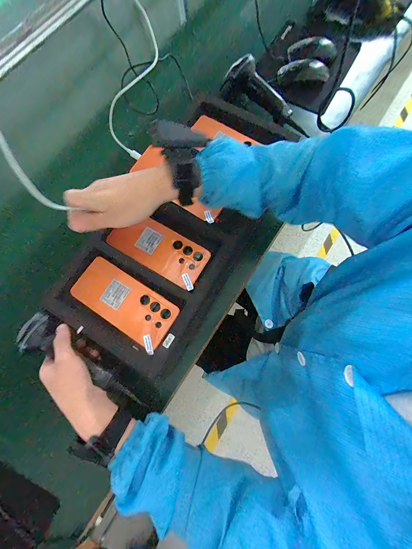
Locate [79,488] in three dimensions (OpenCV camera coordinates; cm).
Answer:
(-20.6, 34.9, 38.0)

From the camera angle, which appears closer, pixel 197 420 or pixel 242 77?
pixel 242 77

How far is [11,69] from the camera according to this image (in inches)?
22.97

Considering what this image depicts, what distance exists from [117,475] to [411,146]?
0.48m

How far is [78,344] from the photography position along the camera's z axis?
345mm

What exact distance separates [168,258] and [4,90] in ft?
2.16

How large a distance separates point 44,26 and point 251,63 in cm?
58.8

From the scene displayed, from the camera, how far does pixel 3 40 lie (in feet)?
2.07

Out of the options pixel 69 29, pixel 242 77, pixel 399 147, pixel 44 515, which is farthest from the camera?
pixel 69 29

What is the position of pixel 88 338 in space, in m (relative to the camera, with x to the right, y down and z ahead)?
(-0.177, 0.096, 0.351)

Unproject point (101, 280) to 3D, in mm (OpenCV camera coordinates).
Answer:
(-171, 10, 381)

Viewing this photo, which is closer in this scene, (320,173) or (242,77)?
(320,173)

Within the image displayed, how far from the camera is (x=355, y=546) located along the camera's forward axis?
0.587ft

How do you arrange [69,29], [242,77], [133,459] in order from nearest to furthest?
[133,459] → [242,77] → [69,29]

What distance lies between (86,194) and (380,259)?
1.193 ft

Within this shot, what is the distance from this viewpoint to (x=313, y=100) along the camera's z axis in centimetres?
57.8

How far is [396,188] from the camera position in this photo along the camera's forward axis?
0.24 meters

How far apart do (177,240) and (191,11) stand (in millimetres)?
1980

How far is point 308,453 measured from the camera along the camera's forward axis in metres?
0.25

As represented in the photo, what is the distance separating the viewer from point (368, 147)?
26.7 centimetres

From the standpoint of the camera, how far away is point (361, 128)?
26.9cm

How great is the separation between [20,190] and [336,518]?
36.53 inches

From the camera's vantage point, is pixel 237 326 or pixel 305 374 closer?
pixel 305 374
